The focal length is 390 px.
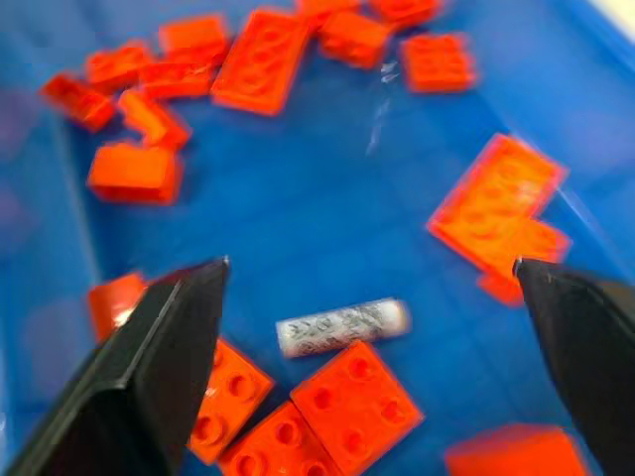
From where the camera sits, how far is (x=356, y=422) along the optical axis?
4.88 inches

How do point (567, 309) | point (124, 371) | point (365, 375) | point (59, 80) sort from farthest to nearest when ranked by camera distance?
point (59, 80), point (365, 375), point (567, 309), point (124, 371)

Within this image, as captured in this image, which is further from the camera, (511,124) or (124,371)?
(511,124)

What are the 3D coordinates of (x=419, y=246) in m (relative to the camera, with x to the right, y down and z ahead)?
(0.046, 0.004, 0.170)

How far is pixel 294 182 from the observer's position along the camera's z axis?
181 mm

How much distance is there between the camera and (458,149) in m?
0.192

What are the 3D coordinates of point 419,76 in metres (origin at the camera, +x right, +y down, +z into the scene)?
(0.055, -0.083, 0.202)

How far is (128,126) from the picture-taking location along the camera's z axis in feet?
0.611

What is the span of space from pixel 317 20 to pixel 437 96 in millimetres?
78

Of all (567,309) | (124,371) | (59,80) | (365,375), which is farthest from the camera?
(59,80)

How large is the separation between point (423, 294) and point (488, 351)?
33mm

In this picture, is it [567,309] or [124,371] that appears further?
[567,309]

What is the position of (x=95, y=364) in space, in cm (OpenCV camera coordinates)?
(-3.4, 2.0, 6.0)

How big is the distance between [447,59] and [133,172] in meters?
0.167

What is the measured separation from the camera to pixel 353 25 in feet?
0.682

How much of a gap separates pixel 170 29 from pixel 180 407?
0.199m

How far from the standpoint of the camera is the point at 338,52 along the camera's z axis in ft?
0.684

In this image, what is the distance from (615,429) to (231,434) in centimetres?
9.9

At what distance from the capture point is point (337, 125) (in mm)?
195

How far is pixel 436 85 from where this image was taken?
0.202m

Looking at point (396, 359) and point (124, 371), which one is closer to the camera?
point (124, 371)

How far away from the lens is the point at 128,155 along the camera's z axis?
6.59 inches

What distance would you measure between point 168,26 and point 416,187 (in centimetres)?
15.5
